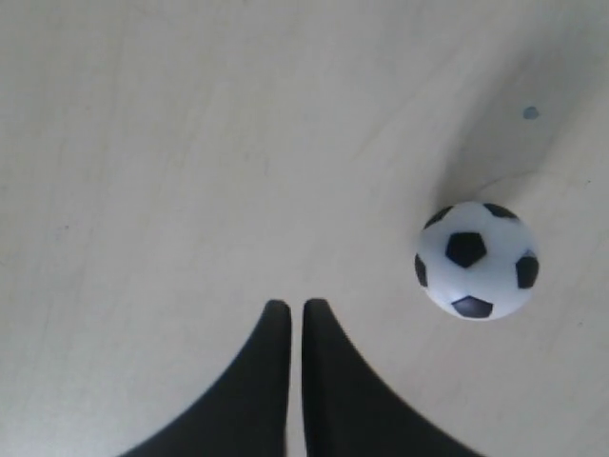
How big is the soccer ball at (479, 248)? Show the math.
Physical span ≈ 3.3 cm
Edges: (464, 318), (490, 204)
Span in pixels = √((490 - 464)² + (318 - 204)²) = 117 px
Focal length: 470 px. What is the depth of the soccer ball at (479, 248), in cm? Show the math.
Depth = focal length · physical span / span in pixels = 470 · 3.3 / 117 = 13.3 cm
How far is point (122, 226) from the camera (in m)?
0.14
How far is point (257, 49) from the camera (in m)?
0.13
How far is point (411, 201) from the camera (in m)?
0.15
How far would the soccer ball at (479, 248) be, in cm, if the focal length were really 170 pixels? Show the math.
Depth = focal length · physical span / span in pixels = 170 · 3.3 / 117 = 4.8 cm
